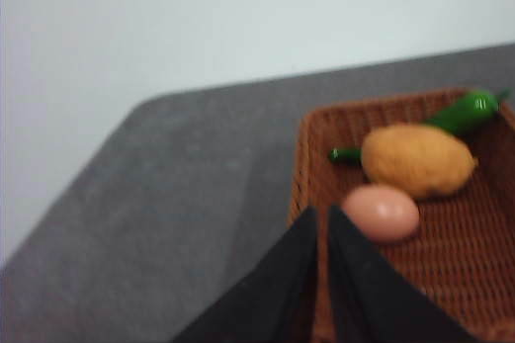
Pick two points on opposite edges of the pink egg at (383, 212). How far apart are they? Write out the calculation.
Actual span: about 5.1 cm
Edges: (358, 187), (408, 237)
Apparent span = sqrt((408 - 358)^2 + (237 - 187)^2) = 71 px
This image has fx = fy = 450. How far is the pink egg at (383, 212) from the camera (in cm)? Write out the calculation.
Distance = focal length * actual span / apparent span = 450 * 5.1 / 71 = 32.3 cm
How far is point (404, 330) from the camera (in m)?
0.07
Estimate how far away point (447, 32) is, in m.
0.75
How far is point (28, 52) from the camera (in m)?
0.71
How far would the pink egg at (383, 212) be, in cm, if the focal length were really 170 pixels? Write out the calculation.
Distance = focal length * actual span / apparent span = 170 * 5.1 / 71 = 12.2 cm
